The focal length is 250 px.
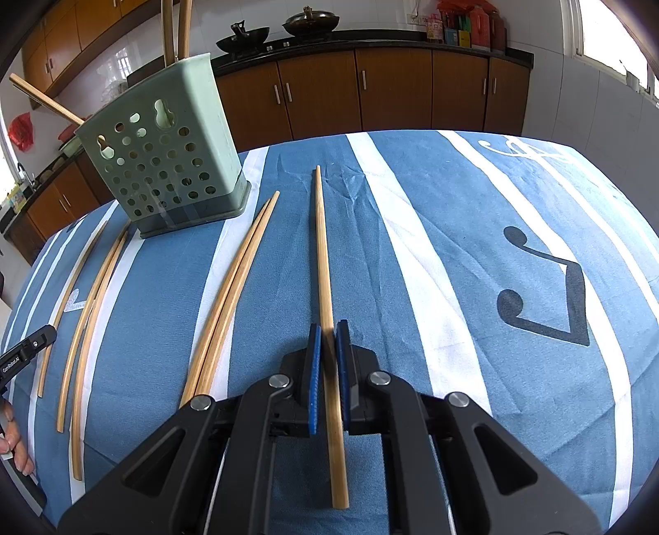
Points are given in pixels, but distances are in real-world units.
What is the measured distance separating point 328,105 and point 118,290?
4.270 ft

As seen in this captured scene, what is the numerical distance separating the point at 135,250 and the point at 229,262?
13.5 centimetres

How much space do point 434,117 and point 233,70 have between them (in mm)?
1123

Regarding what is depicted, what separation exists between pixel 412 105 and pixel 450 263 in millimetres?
1386

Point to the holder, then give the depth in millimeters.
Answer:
(165, 164), 165 millimeters

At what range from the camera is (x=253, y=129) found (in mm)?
1183

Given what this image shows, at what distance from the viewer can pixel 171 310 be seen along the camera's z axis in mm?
156

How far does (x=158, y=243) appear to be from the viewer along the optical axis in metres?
0.210

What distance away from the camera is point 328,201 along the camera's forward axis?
0.211 metres

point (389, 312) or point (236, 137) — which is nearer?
point (389, 312)

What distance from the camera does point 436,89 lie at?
1057mm

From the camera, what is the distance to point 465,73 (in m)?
0.958

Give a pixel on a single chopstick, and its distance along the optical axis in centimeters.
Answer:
(323,255), 16.5 centimeters

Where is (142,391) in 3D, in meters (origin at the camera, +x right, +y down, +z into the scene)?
(-0.120, 0.080, 0.116)

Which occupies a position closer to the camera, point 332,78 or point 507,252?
point 507,252

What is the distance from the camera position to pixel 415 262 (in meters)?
0.158

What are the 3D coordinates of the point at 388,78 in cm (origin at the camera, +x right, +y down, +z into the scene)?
(30.7, -97.6, 102.5)

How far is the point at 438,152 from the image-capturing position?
25.9 cm

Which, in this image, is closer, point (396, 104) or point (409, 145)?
point (409, 145)
